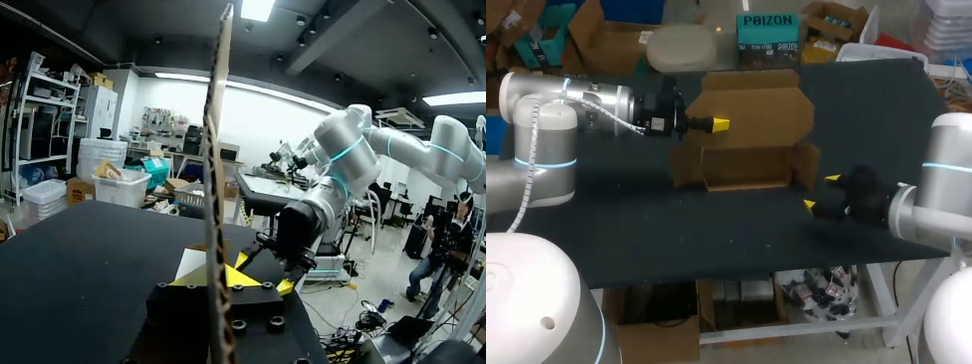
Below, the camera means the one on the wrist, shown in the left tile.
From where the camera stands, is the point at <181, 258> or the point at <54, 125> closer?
the point at <181, 258>
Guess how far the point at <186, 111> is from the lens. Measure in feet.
15.8 ft
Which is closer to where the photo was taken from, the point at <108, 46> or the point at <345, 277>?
the point at <345, 277>
